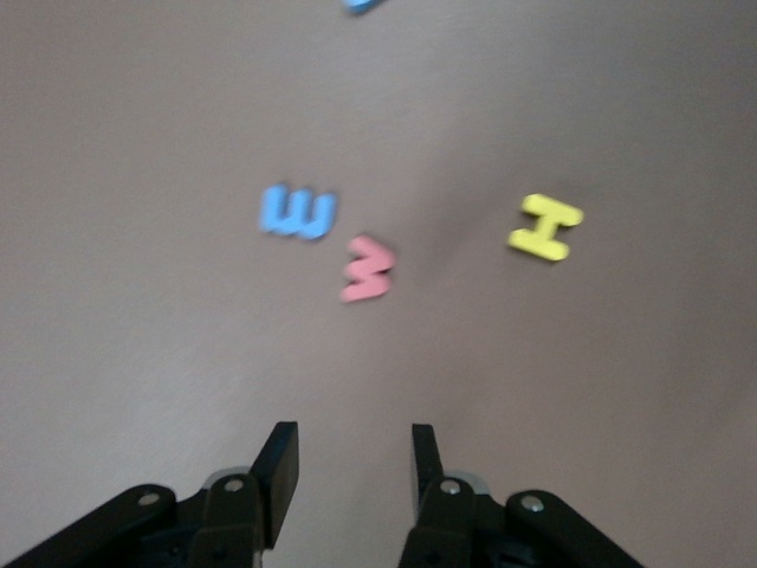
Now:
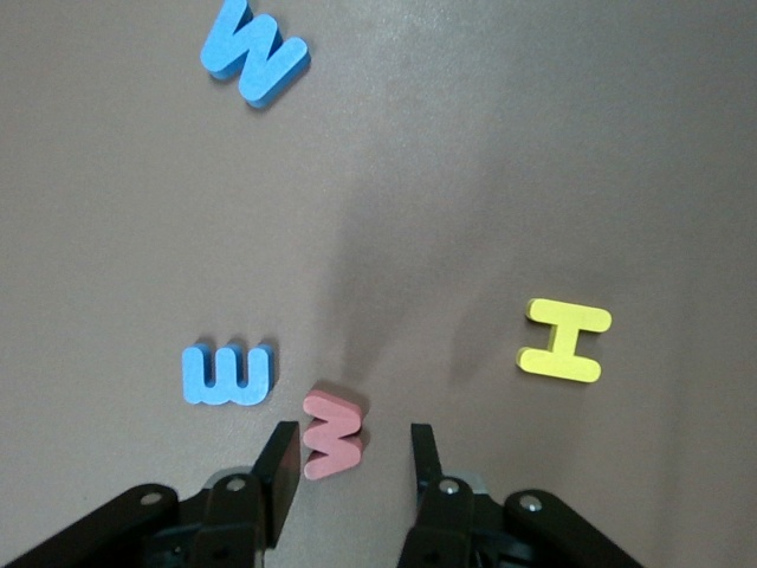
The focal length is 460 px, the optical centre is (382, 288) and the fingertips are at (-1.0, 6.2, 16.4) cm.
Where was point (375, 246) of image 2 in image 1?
[423, 136]
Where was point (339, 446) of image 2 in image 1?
[373, 278]
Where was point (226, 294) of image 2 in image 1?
[305, 151]
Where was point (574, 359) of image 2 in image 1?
[550, 241]
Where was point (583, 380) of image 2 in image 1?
[553, 258]
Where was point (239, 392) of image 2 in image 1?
[305, 226]
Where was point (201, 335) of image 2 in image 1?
[280, 180]
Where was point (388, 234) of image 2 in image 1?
[433, 130]
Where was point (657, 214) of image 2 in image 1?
[628, 146]
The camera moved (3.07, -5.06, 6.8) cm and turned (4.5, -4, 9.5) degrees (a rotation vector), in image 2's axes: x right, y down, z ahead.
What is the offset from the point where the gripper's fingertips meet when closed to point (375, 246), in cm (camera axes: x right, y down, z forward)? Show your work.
In image 1: (423, 136)
Lens distortion: small
With the camera's turn undone = (423, 136) rotated by (-4.5, 4, -9.5) degrees = (432, 167)
Shift in y = 167 − 246 = -79 px
Pixels from centre = 167 − 288 = -121 px
Depth = (focal length × move down − pixels from centre × move ahead) / shift = (460 × (-5.06) − (-121) × 6.8) / (-79) = (-2327.6 − (-822.8)) / (-79) = -1504.8 / (-79) = 19.0 cm
Right of the camera = (x − centre x) × depth / focal length = (375 − 382) × 19.0 / 460 = -0.3 cm
Down from the camera = (y − centre y) × depth / focal length = (246 − 288) × 19.0 / 460 = -1.7 cm
Offset = (right, down, depth) − fingertips = (-0.3, -1.7, 19.0) − (-1.0, 6.2, 16.4) = (0.7, -7.9, 2.6) cm
Is that point where the fingertips would close? no
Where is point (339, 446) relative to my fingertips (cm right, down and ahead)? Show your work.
In image 1: (373, 278)
Lens distortion: small
With the camera's turn undone = (373, 278) rotated by (-4.5, 4, -9.5) degrees = (406, 313)
Shift in y = 313 − 446 = -133 px
Pixels from centre = 313 − 288 = 25 px
Depth = (focal length × move down − pixels from centre × move ahead) / shift = (460 × (-5.06) − 25 × 6.8) / (-133) = (-2327.6 − 170) / (-133) = -2497.6 / (-133) = 18.8 cm
Right of the camera = (x − centre x) × depth / focal length = (339 − 382) × 18.8 / 460 = -1.8 cm
Down from the camera = (y − centre y) × depth / focal length = (446 − 288) × 18.8 / 460 = 6.5 cm
Offset = (right, down, depth) − fingertips = (-1.8, 6.5, 18.8) − (-1.0, 6.2, 16.4) = (-0.8, 0.3, 2.4) cm
Is that point where the fingertips would close? no
